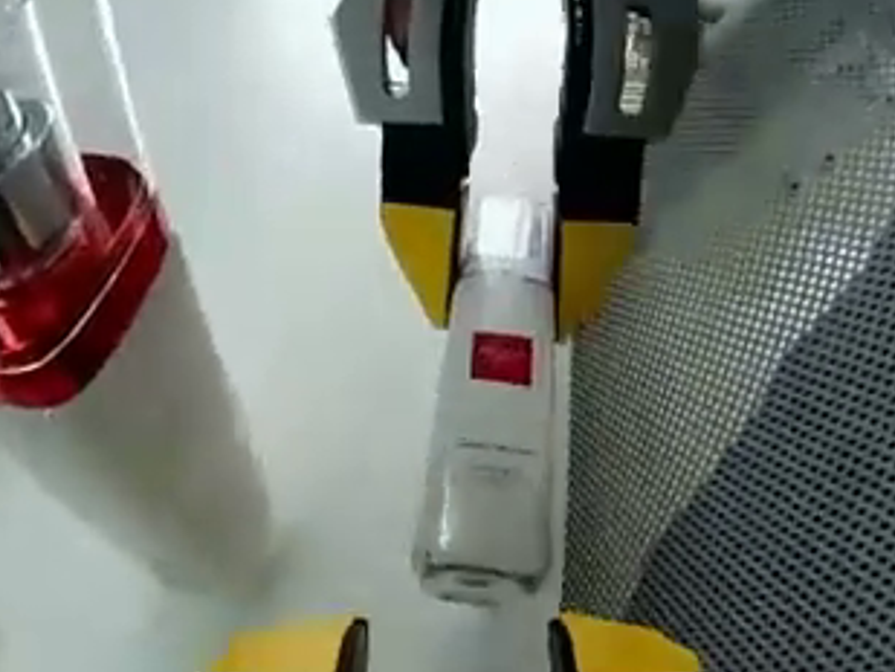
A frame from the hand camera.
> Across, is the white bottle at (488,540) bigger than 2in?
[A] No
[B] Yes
[A]
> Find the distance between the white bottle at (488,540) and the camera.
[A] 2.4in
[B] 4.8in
[B]
